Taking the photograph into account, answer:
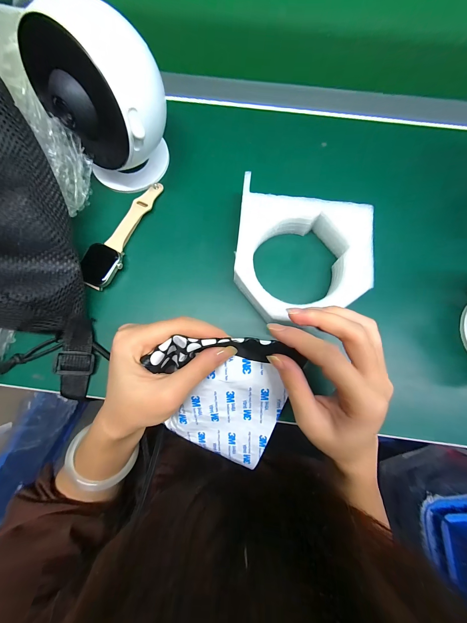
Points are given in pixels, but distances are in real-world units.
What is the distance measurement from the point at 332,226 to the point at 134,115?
190mm

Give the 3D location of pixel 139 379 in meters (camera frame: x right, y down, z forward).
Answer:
(-0.059, 0.043, 0.154)

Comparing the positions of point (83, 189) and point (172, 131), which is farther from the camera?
point (172, 131)

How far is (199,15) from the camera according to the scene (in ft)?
2.096

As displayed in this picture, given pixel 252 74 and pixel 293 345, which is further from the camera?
pixel 252 74

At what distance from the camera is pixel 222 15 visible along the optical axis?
64.3 centimetres

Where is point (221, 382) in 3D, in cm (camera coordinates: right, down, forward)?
(-0.9, 5.3, 18.2)

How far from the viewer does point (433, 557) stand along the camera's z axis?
0.334m

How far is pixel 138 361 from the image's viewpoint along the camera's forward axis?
151mm

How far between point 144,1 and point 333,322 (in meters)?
0.922

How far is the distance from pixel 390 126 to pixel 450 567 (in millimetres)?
577

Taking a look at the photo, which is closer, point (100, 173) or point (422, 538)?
point (100, 173)

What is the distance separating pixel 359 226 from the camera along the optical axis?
22.3 cm

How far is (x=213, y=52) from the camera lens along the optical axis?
0.701 meters

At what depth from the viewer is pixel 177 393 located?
15.4cm

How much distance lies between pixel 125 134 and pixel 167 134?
101 mm

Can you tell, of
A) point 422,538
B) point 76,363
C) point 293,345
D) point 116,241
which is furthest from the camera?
point 422,538

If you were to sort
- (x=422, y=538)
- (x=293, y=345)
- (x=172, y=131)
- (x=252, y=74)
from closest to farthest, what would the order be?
1. (x=293, y=345)
2. (x=172, y=131)
3. (x=422, y=538)
4. (x=252, y=74)

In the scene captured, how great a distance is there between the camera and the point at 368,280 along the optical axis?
0.213 meters

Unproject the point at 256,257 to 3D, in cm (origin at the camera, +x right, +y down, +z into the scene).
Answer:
(2.4, -5.5, 25.1)

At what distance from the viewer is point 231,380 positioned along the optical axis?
0.183 meters

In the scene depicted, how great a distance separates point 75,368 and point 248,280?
180 millimetres

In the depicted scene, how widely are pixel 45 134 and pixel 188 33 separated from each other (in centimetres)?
73.7
